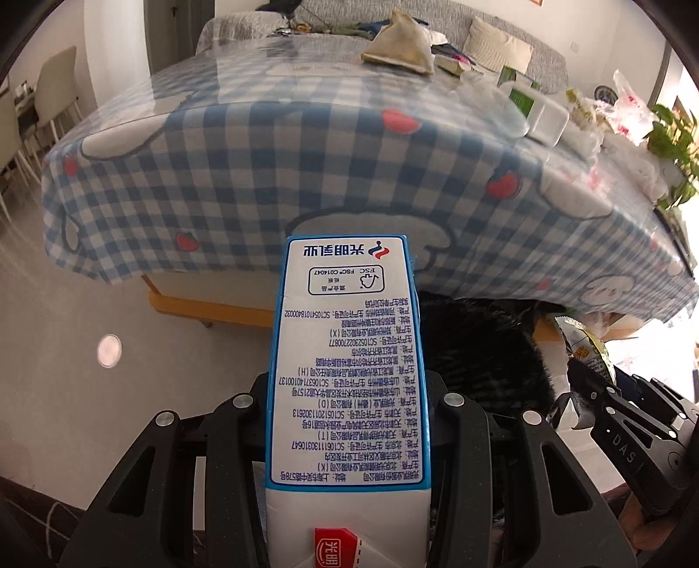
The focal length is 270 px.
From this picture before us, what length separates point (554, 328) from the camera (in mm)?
404

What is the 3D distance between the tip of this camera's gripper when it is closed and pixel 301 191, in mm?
104

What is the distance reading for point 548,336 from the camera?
402mm

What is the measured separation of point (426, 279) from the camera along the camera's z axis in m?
0.236

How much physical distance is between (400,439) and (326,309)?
45 mm

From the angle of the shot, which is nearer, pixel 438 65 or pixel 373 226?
pixel 373 226

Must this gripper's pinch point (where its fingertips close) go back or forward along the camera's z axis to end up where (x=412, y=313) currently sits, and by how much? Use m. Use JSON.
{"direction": "back", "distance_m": 0.048}

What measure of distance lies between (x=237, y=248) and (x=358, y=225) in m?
0.103

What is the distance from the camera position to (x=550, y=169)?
13.1 centimetres

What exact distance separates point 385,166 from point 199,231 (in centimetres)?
15.2

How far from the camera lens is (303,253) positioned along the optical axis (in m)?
0.094

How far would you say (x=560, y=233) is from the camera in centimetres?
16.9

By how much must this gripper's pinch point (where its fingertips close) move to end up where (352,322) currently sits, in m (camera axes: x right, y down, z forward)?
(0.002, -0.024, -0.049)

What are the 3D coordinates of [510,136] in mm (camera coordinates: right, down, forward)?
(117, -108, 144)

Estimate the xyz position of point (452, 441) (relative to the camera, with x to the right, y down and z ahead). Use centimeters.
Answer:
(3.1, 4.5, 6.4)

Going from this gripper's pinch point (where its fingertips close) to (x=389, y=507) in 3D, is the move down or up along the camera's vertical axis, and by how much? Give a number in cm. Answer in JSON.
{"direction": "down", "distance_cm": 2.1}

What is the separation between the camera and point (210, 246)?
0.207 metres

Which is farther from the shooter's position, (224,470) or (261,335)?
(261,335)

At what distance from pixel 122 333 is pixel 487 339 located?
2.465 ft

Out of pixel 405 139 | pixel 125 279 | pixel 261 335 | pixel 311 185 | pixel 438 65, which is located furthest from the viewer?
pixel 261 335

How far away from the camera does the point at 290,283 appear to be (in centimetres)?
8.8

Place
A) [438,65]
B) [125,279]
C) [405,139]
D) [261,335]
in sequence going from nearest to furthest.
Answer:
1. [405,139]
2. [125,279]
3. [438,65]
4. [261,335]

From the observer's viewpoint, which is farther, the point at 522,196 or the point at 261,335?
the point at 261,335

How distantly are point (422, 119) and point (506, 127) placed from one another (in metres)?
0.072

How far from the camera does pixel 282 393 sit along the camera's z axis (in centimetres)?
7.0

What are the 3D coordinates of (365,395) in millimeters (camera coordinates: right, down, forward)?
(5, 30, 70)

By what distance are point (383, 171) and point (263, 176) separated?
2.89 inches
